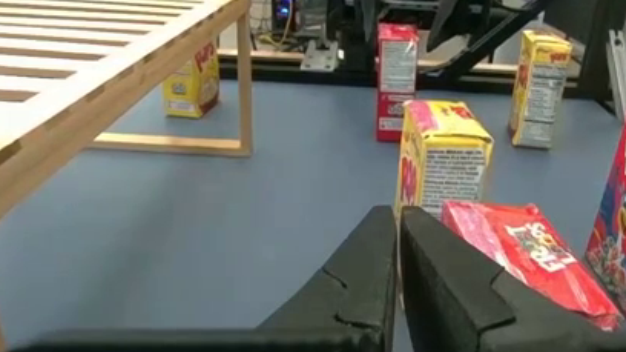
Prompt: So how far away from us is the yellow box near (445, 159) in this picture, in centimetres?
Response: 27.5

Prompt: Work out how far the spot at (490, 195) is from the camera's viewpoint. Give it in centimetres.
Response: 46.0

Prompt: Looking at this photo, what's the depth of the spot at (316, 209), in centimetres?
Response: 43.8

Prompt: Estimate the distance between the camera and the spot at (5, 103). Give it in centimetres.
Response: 17.4

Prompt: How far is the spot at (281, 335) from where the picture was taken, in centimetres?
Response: 3.7

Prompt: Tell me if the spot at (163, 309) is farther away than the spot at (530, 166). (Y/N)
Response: N

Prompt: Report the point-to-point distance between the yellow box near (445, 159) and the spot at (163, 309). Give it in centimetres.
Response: 20.1

